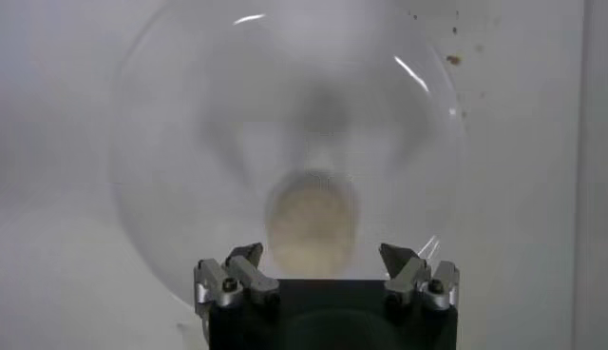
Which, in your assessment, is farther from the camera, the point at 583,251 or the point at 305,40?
the point at 583,251

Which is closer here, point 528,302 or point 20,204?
point 20,204

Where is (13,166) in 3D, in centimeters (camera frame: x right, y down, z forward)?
(-25.0, -0.8, 26.3)

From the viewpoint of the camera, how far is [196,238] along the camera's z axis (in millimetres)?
283

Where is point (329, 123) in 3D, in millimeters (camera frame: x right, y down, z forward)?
(21, -50, 296)

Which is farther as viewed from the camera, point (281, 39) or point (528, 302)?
point (528, 302)

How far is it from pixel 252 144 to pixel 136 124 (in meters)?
0.099

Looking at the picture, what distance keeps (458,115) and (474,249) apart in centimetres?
14.1

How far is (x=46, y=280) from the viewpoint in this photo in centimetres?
26.8

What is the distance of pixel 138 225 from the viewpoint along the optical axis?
0.276 m

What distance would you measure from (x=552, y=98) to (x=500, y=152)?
0.084 meters

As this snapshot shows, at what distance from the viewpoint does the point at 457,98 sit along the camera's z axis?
0.315m

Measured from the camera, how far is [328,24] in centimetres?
28.4

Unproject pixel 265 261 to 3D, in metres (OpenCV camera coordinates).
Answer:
(-0.040, 0.080, 0.293)

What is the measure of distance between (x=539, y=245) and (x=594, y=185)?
92 mm

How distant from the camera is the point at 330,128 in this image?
0.973 ft

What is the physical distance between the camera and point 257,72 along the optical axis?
28.3 cm

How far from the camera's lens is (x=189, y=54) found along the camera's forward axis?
10.57 inches

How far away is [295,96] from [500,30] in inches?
8.86

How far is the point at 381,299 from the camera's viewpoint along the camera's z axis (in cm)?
15.2

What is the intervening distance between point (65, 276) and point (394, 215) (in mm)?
306
